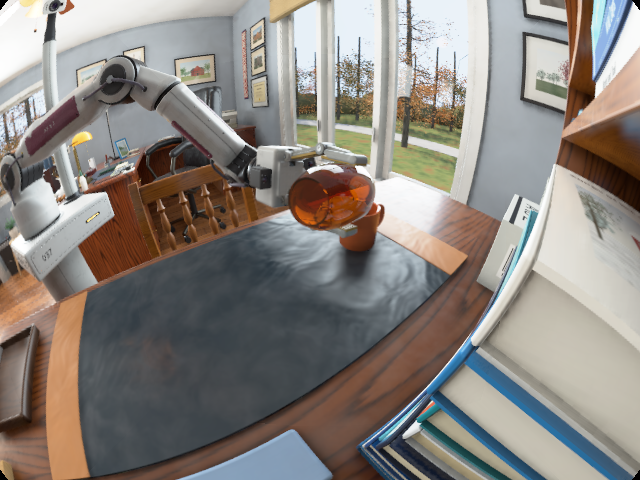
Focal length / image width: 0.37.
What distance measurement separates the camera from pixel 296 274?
35.3cm

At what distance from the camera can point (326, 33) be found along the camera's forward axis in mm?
1247

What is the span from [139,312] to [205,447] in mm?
224

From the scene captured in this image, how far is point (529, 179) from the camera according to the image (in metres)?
0.677

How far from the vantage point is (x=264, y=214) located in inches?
87.07

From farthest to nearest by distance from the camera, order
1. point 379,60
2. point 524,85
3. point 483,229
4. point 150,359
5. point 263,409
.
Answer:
point 379,60 > point 524,85 > point 483,229 > point 150,359 > point 263,409

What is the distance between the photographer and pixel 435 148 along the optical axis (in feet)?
35.941

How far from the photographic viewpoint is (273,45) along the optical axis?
1682mm

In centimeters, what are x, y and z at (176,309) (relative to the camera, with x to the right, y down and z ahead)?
(-20.4, 9.9, 28.5)

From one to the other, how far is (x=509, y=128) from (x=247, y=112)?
282.0 centimetres

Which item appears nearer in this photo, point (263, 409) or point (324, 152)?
point (263, 409)

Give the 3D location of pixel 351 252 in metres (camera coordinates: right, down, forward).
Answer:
(0.053, 0.021, 0.398)

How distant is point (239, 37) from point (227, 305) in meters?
3.356

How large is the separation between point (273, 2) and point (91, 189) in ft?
6.842

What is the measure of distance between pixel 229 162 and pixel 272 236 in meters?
0.172

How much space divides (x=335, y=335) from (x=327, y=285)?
0.085 meters

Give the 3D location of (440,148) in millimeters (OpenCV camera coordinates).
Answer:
(6561, -4982, 11123)

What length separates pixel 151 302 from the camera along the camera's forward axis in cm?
29.1

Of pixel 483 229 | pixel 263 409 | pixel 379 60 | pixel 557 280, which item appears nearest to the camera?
pixel 557 280

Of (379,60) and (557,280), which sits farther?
(379,60)

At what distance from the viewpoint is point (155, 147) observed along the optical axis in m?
1.651

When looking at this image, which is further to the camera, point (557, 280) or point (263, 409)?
point (263, 409)

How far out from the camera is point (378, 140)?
1.281 m
